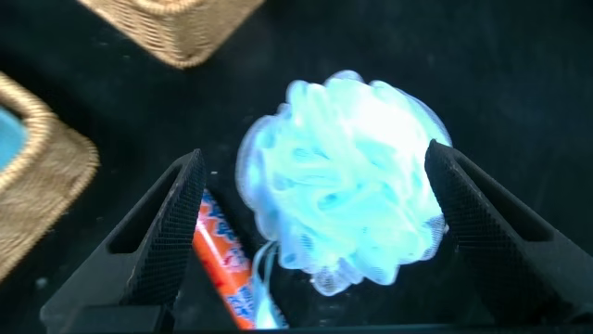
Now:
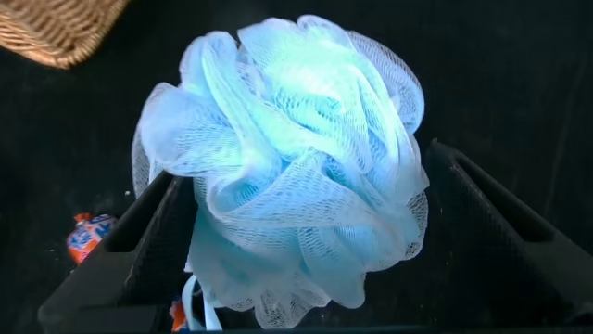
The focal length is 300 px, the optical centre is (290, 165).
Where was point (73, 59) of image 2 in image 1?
[191, 64]
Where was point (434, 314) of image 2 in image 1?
[432, 308]
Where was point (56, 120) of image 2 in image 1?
[169, 106]
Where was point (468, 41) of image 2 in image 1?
[481, 111]
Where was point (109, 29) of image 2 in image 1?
[218, 46]
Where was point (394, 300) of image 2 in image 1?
[404, 291]
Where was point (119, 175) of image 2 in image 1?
[212, 158]
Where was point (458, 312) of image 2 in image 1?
[450, 309]
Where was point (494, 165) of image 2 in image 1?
hidden
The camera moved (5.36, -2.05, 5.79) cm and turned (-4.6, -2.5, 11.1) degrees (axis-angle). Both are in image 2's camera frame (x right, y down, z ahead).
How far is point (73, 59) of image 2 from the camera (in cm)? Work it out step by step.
In image 1: (191, 64)
Lens distortion: small
With the camera's turn undone = (191, 64) rotated by (4.6, 2.5, -11.1) degrees = (183, 59)
Disparity in x = 183 - 73 = 110 px
Pixels from centre = 183 - 290 = -107 px
Depth = (focal length × move right - pixels from centre × move ahead) / disparity = (300 × 5.36 - (-107) × 5.79) / 110 = (1608 - (-619.53)) / 110 = 2227.53 / 110 = 20.3 cm
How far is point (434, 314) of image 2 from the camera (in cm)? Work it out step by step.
In image 1: (432, 308)
Lens distortion: small
With the camera's turn undone = (432, 308) rotated by (4.6, 2.5, -11.1) degrees = (466, 252)
Disparity in y = 252 - 314 = -62 px
Pixels from centre = 252 - 165 = 87 px
Depth = (focal length × move down - pixels from centre × move ahead) / disparity = (300 × (-2.05) - 87 × 5.79) / (-62) = (-615 - 503.73) / (-62) = -1118.73 / (-62) = 18.0 cm
